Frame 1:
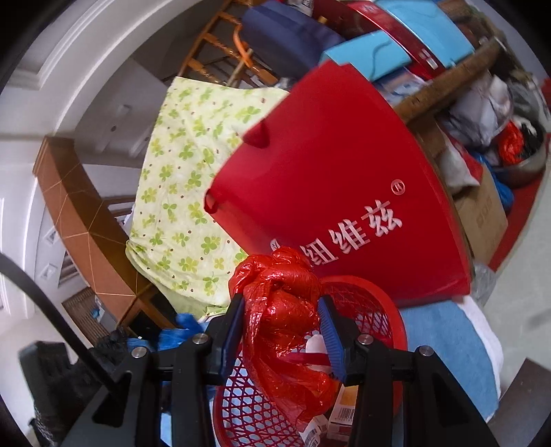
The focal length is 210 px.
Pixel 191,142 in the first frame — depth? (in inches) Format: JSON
{"answer_in": 46.2}
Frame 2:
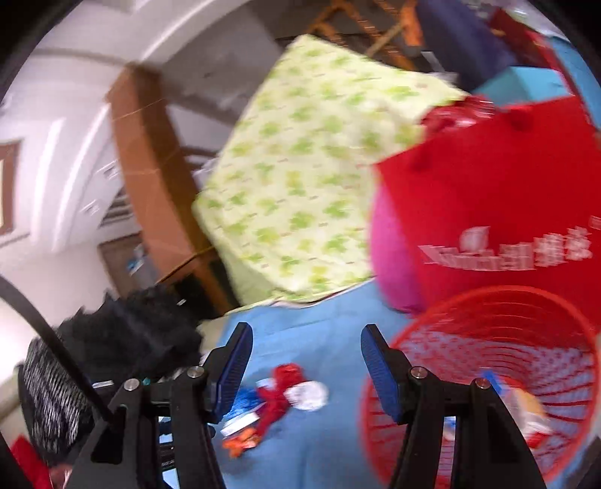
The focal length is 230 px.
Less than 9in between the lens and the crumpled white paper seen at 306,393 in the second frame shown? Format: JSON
{"answer": false}
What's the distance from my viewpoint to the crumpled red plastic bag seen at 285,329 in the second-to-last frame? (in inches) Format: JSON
{"answer_in": 4.2}
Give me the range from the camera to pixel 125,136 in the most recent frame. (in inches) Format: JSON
{"answer_in": 43.3}
